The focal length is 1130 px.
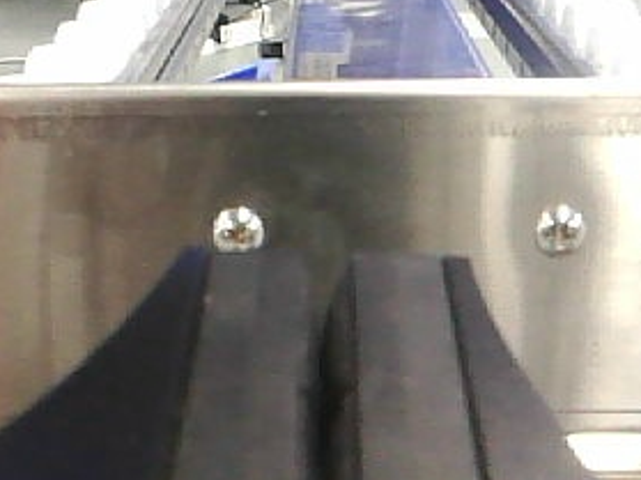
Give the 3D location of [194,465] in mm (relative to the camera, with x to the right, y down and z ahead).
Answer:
(-9, 15, 79)

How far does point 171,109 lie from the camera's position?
0.202 meters

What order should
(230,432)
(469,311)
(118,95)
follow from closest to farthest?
(230,432) < (469,311) < (118,95)

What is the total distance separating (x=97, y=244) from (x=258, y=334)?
12.1cm

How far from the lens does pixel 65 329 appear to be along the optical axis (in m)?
0.217

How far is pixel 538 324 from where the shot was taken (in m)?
0.218

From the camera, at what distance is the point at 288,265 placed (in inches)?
4.17

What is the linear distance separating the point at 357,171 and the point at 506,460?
0.128 m

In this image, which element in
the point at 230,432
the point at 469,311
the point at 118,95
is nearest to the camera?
the point at 230,432

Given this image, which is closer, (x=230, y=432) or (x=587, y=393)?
(x=230, y=432)

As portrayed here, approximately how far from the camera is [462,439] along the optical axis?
86 mm

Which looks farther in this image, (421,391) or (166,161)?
(166,161)

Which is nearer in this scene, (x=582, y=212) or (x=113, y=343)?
(x=113, y=343)

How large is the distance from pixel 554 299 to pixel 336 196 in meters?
0.045

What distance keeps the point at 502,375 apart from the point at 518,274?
0.121m

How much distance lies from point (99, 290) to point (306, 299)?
0.392 feet

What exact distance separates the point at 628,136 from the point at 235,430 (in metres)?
0.141

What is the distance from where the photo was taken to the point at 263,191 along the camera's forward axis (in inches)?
8.25

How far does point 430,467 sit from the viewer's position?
83mm

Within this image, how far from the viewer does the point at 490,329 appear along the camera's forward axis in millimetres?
102

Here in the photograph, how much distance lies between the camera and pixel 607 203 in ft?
0.688

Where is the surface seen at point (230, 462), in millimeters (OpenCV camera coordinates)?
(-6, 15, 80)

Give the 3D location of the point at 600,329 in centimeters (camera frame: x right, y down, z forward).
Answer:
(5.2, 1.6, 21.7)
